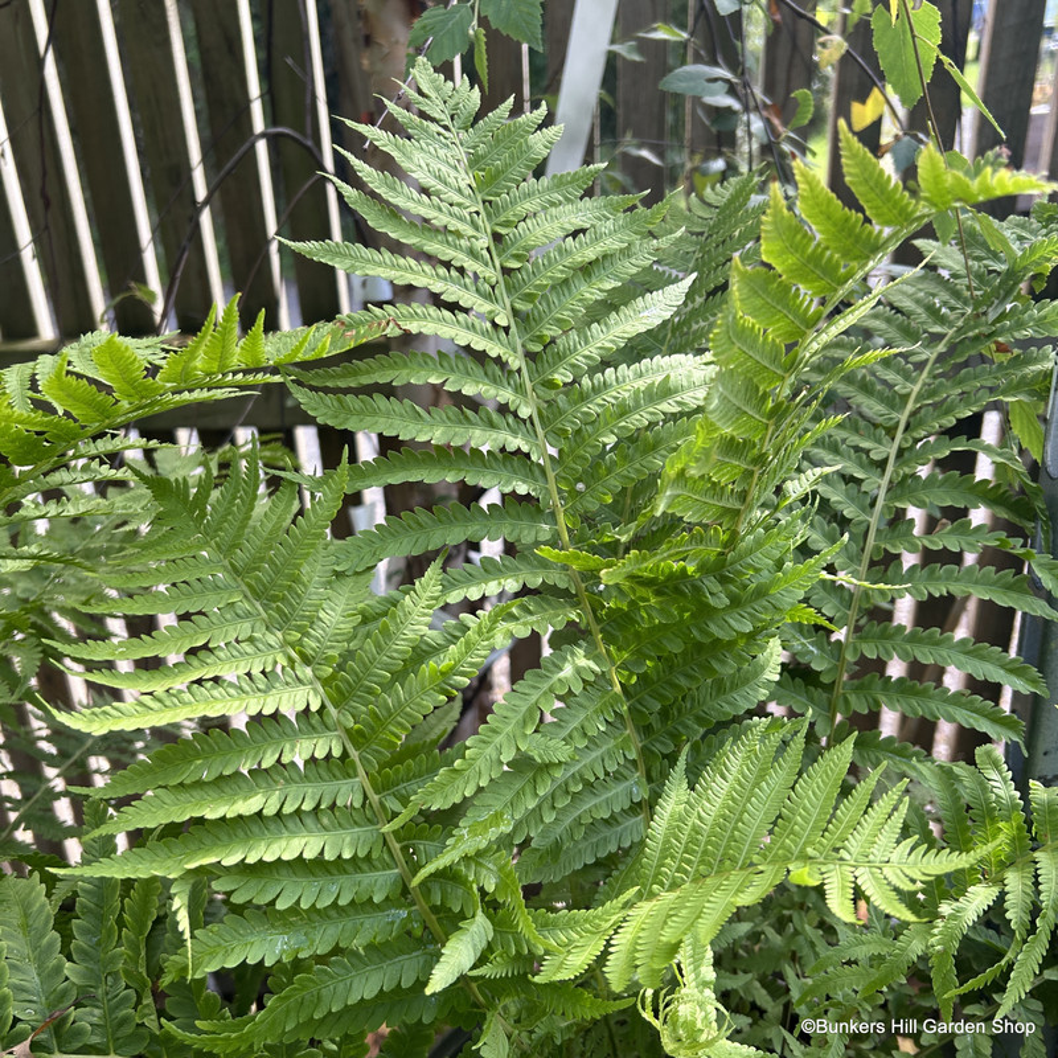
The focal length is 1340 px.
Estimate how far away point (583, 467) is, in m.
0.872
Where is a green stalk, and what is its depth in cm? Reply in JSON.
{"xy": [558, 496], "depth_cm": 88.5}
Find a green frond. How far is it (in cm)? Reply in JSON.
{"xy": [205, 700], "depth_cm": 74.3}
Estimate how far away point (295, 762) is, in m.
0.777
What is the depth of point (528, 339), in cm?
88.1
